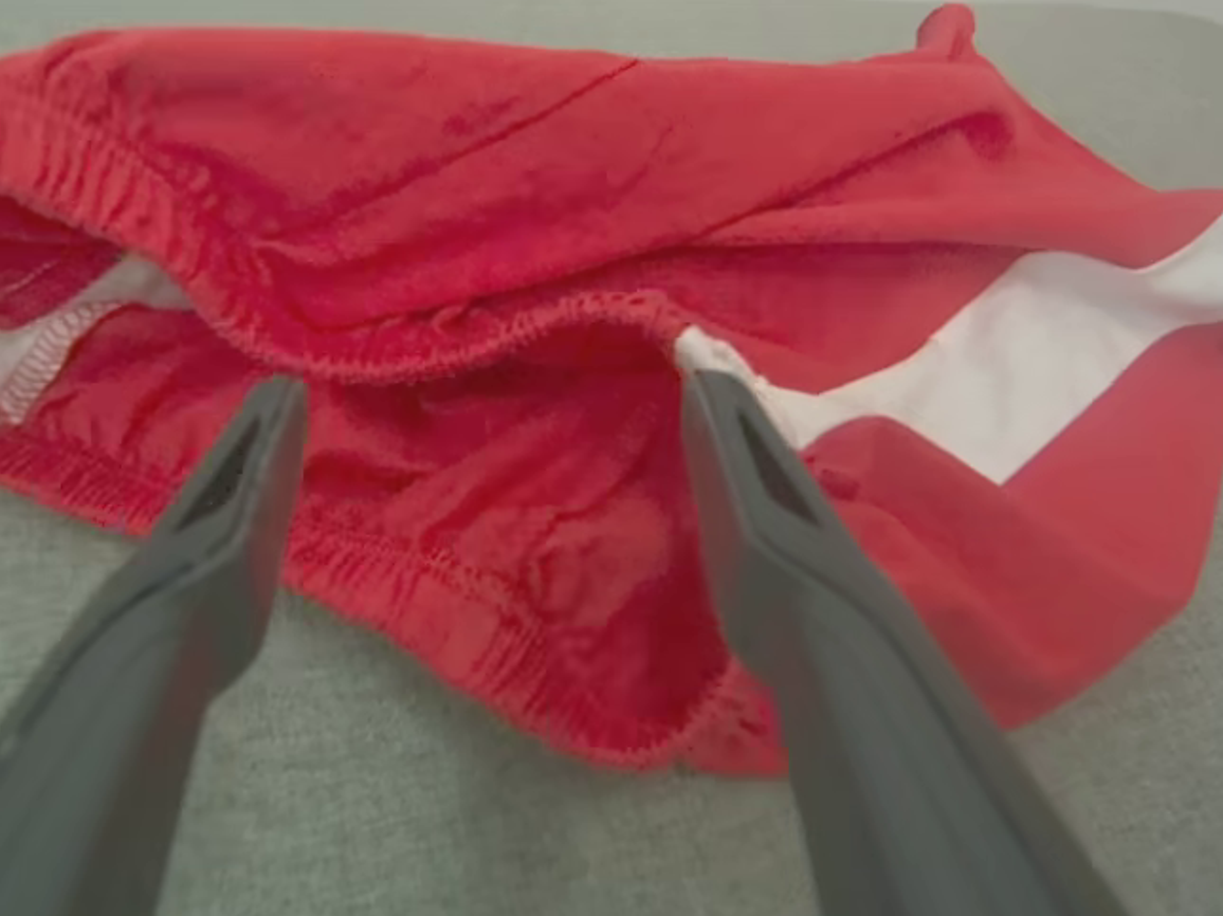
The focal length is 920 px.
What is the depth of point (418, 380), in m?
0.179
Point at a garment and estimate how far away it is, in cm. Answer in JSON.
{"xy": [473, 230], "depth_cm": 17.7}
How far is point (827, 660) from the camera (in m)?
0.072
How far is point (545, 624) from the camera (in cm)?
15.2
